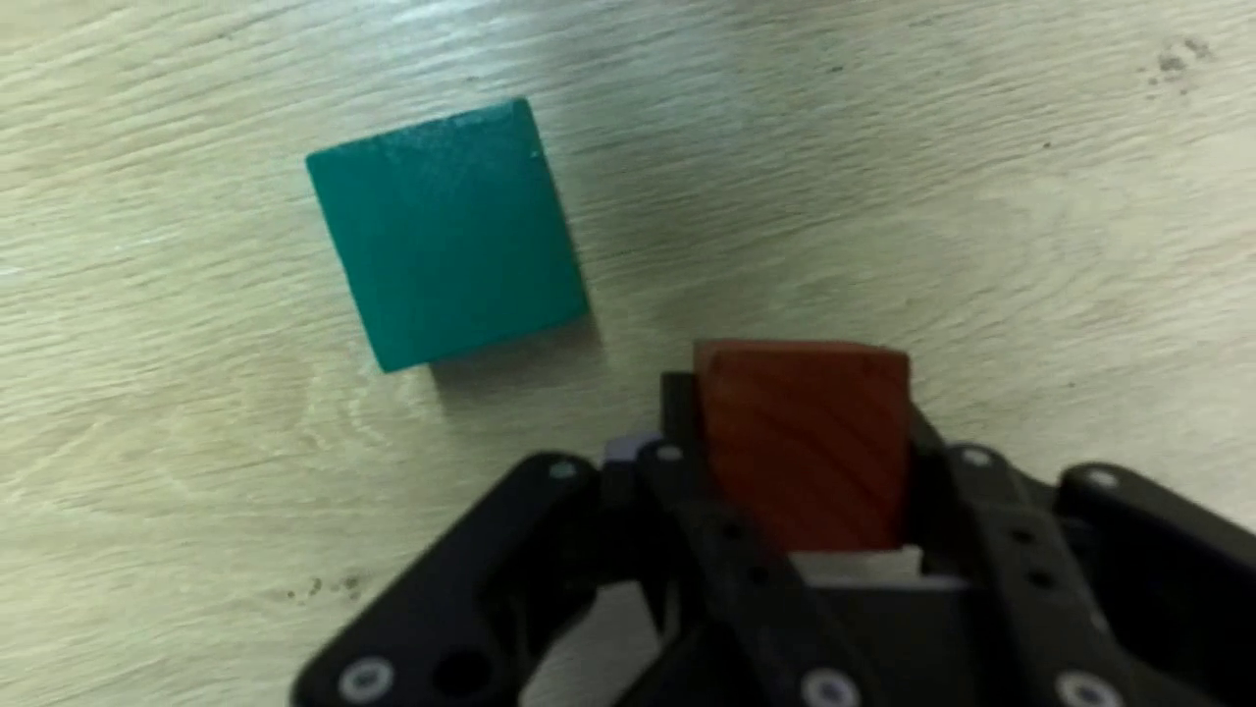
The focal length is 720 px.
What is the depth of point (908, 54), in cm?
21.6
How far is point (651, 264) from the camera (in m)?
0.215
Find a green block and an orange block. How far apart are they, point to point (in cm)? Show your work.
Green block: at (451, 236), depth ≈ 15.7 cm
Orange block: at (806, 452), depth ≈ 13.8 cm
Difference across the image ≈ 8.5 cm
Depth difference = 15.7 − 13.8 = 1.9 cm
Total distance = √(difference across the image² + depth difference²) = √(8.5² + 1.9²) = 8.7 cm
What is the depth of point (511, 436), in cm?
21.8
